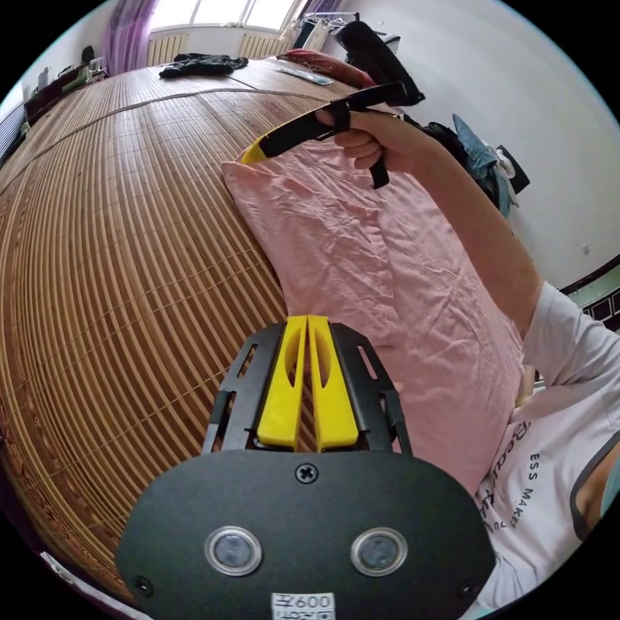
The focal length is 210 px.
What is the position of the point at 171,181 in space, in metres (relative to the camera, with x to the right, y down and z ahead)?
(-0.200, -0.191, 0.226)

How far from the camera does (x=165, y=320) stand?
6.94 inches

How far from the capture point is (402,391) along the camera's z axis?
0.253m

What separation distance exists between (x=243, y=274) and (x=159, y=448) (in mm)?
205

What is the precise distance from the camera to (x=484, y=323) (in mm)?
420

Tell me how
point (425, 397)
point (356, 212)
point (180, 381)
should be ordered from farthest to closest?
point (356, 212)
point (425, 397)
point (180, 381)

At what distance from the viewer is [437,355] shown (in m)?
0.305

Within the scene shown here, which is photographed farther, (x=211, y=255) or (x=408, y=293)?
(x=408, y=293)

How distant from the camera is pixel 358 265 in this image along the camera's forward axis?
0.941 feet

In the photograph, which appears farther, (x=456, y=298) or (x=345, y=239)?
(x=456, y=298)

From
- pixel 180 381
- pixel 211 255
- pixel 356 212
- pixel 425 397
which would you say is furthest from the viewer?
pixel 356 212

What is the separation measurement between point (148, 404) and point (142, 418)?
0.017 m

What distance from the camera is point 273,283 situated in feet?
0.785

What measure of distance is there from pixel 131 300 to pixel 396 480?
0.251 meters

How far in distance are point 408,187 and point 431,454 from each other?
2.068ft

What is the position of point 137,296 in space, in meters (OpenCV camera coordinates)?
(-0.181, -0.016, 0.170)

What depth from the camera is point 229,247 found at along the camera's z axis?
0.757 ft

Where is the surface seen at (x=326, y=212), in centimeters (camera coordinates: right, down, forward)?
(2.6, -15.2, 29.9)

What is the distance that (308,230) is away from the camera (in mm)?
267

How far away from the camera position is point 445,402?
0.950 feet

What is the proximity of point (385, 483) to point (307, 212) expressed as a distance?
305 mm

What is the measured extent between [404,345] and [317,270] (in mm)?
163

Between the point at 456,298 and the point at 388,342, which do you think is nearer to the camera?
the point at 388,342
